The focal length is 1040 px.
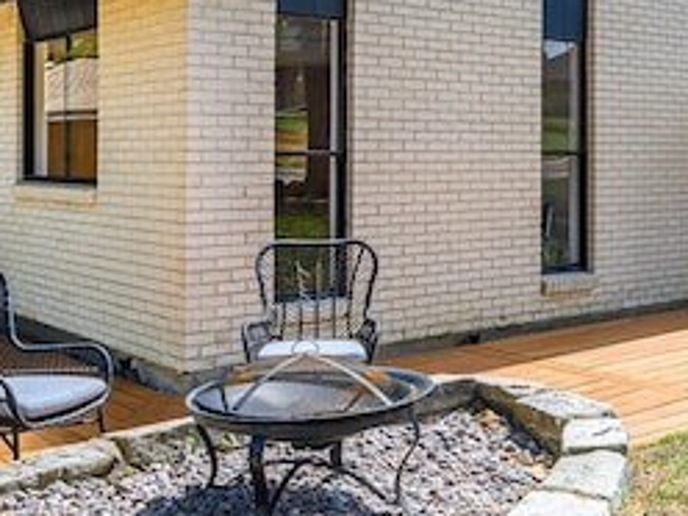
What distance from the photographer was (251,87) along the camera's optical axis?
6.37 meters

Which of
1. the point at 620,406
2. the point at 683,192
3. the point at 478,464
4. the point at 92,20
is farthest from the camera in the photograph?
the point at 683,192

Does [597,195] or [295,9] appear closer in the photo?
[295,9]

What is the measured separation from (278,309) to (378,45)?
1901 millimetres

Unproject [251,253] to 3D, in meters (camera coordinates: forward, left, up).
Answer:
(6.48, 0.57, 0.04)

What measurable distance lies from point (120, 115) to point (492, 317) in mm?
3051

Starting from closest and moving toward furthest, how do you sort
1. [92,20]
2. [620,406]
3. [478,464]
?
1. [478,464]
2. [620,406]
3. [92,20]

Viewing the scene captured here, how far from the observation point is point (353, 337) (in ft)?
20.0

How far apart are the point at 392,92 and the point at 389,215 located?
2.74 ft

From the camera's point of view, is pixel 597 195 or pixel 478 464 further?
pixel 597 195

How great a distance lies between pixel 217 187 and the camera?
6.28 meters

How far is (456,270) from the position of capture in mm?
7490

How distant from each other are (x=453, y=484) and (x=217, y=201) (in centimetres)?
242

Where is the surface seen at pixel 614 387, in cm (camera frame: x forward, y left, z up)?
(642, -166, -78)

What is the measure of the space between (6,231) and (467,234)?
3.74 meters

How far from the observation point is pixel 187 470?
4.82 metres

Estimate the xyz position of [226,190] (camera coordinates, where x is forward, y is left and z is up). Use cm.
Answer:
(632, 71, 42)

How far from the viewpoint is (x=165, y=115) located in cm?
630

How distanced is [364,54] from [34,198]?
2.83m

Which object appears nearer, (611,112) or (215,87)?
(215,87)

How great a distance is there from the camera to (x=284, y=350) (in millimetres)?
5441

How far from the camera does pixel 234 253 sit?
6.41m

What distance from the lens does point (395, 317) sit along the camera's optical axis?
7.23 m
